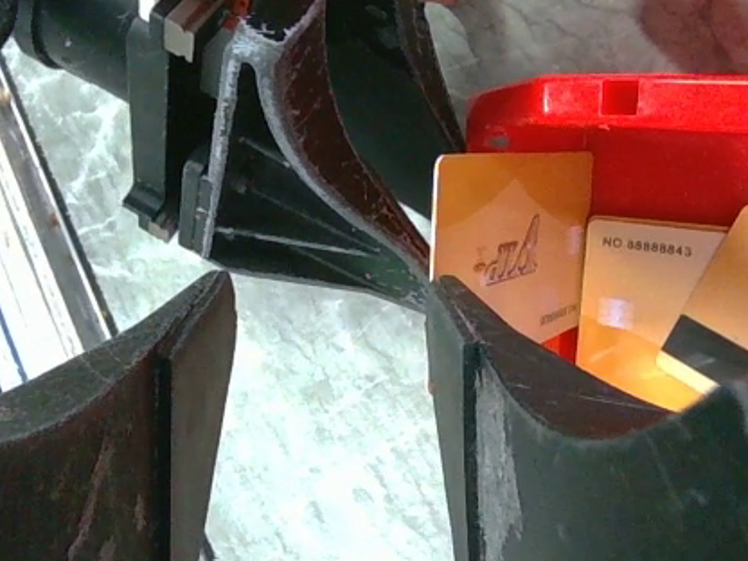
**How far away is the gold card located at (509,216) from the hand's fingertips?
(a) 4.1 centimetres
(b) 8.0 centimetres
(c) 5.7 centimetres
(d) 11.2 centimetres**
c

